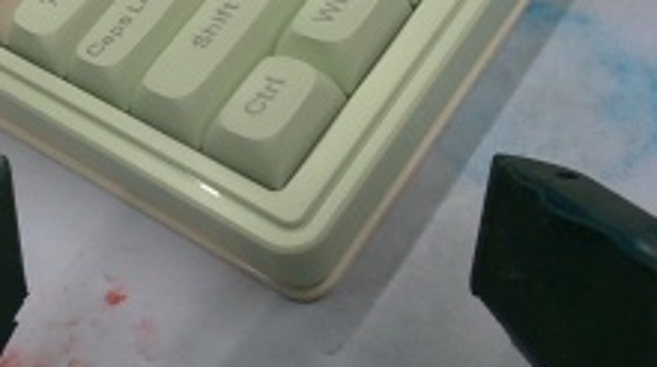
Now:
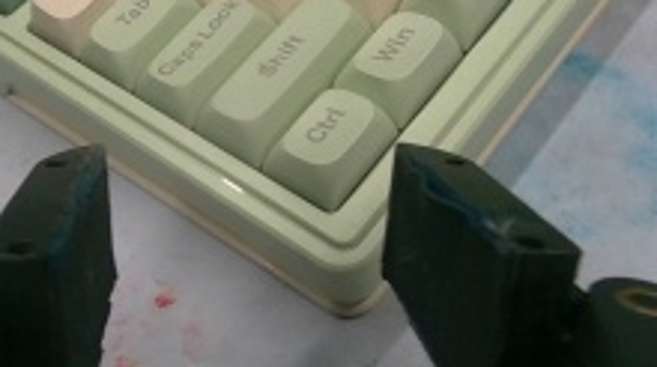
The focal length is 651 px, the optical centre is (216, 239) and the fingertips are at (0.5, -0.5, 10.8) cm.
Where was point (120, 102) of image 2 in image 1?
[52, 90]
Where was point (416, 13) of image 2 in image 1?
out of view
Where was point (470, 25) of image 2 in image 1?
out of view
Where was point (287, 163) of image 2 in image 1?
[226, 140]
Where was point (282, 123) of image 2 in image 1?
[219, 98]
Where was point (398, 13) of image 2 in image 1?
out of view
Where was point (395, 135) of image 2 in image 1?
[343, 101]
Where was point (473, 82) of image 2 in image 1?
[424, 37]
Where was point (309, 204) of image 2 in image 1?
[253, 183]
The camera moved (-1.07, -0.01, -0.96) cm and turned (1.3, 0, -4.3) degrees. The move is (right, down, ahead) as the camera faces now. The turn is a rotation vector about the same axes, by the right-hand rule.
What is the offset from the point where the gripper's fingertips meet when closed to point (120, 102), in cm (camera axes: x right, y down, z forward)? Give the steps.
Same point in image 1: (52, 90)
Lens distortion: small
Corrected for the turn = (52, 90) rotated by (-1.3, 0, 4.3) degrees = (64, 94)
Parallax in x = 64 - 120 = -56 px
Pixels from centre = 64 - 216 = -152 px
Depth = (focal length · move right - pixels from centre · move ahead) / parallax = (651 · (-1.07) - (-152) · (-0.96)) / (-56) = (-696.57 - 145.92) / (-56) = -842.49 / (-56) = 15.0 cm
Right of the camera = (x - centre x) · depth / focal length = (120 - 216) · 15.0 / 651 = -2.2 cm
Down from the camera = (y - centre y) · depth / focal length = (102 - 239) · 15.0 / 651 = -3.2 cm
From the fingertips = (right, down, depth) - fingertips = (-2.2, -3.2, 15.0) - (0.5, -0.5, 10.8) = (-2.7, -2.7, 4.2) cm
Would closing now pinch that exact spot? no
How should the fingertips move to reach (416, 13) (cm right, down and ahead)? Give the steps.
Same point in image 1: out of view, so can't triangulate
Depth by eye ≈ 13.8 cm
Right of the camera = (x - centre x) · depth / focal length = (416 - 216) · 13.8 / 651 = 4.2 cm
Down from the camera = (y - centre y) · depth / focal length = (13 - 239) · 13.8 / 651 = -4.8 cm
From the fingertips = (right, down, depth) - fingertips = (4.2, -4.8, 13.8) - (0.5, -0.5, 10.8) = (3.7, -4.3, 3.0) cm
Would closing now pinch that exact spot? no
